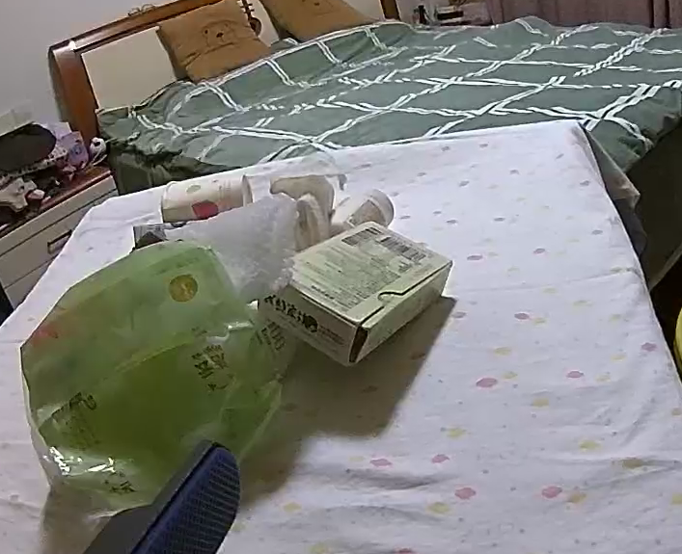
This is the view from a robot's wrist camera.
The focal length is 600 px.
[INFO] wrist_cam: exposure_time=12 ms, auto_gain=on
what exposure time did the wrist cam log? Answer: 12 ms
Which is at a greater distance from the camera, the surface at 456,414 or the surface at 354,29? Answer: the surface at 354,29
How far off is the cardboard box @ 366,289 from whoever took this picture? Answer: 0.353m
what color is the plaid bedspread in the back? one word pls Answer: Green
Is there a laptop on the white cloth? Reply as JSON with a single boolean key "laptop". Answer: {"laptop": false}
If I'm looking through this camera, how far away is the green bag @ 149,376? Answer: 0.290m
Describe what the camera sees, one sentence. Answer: A green plastic bag, a printed box, a paper cup and some other items sit on a white patterned cloth, with a bed and pillows behind.
